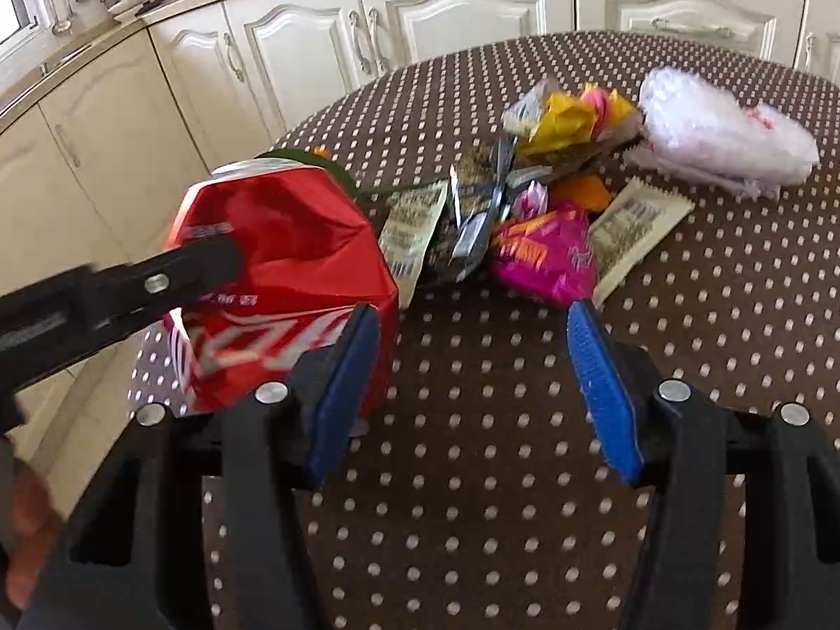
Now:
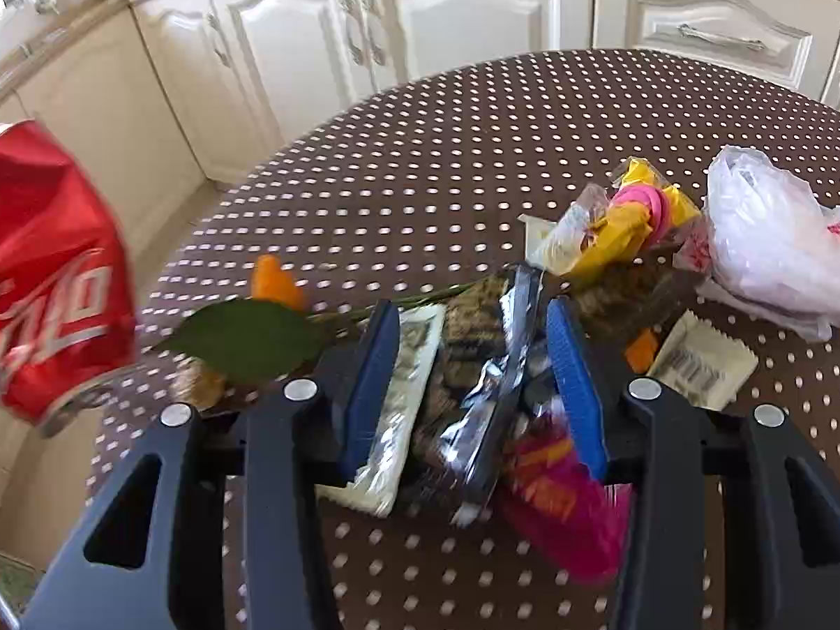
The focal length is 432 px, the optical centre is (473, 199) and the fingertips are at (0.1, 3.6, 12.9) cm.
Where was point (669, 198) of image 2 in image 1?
[610, 99]
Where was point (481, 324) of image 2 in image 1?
[476, 171]
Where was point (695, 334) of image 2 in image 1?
[641, 192]
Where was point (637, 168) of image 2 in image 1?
[589, 89]
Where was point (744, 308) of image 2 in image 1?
[679, 171]
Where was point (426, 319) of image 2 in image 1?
[436, 189]
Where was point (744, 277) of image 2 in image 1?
[669, 141]
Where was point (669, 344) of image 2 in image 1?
[621, 199]
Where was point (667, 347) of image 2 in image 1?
[619, 200]
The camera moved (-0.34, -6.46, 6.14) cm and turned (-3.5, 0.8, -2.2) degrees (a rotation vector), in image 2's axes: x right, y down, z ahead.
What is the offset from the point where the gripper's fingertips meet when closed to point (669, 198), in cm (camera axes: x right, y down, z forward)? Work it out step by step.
Same point in image 1: (610, 99)
Lens distortion: small
Corrected for the turn = (610, 99) rotated by (3.5, -0.8, 2.2) degrees = (610, 77)
Shift in y = 77 − 198 = -121 px
Pixels from centre = 77 − 199 = -122 px
Depth = (focal length × move down − pixels from centre × move ahead) ÷ shift = (432 × (-6.46) − (-122) × 6.14) ÷ (-121) = (-2790.72 − (-749.08)) ÷ (-121) = -2041.64 ÷ (-121) = 16.9 cm
Right of the camera ≈ 8.3 cm
Down from the camera ≈ -0.1 cm
Offset = (right, down, depth) − fingertips = (8.3, -0.1, 16.9) − (0.1, 3.6, 12.9) = (8.2, -3.7, 4.0) cm
Is that point where the fingertips would close? no
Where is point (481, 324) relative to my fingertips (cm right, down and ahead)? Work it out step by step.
Same point in image 1: (476, 171)
Lens distortion: small
Corrected for the turn = (476, 171) rotated by (3.5, -0.8, 2.2) degrees = (472, 144)
Shift in y = 144 − 324 = -180 px
Pixels from centre = 144 − 199 = -55 px
Depth = (focal length × move down − pixels from centre × move ahead) ÷ shift = (432 × (-6.46) − (-55) × 6.14) ÷ (-180) = (-2790.72 − (-337.7)) ÷ (-180) = -2453.02 ÷ (-180) = 13.6 cm
Right of the camera = (x − centre x) × depth ÷ focal length = (481 − 473) × 13.6 ÷ 432 = 0.3 cm
Down from the camera = (y − centre y) × depth ÷ focal length = (324 − 199) × 13.6 ÷ 432 = 3.9 cm
Offset = (right, down, depth) − fingertips = (0.3, 3.9, 13.6) − (0.1, 3.6, 12.9) = (0.2, 0.3, 0.7) cm
Is that point where the fingertips would close? maybe
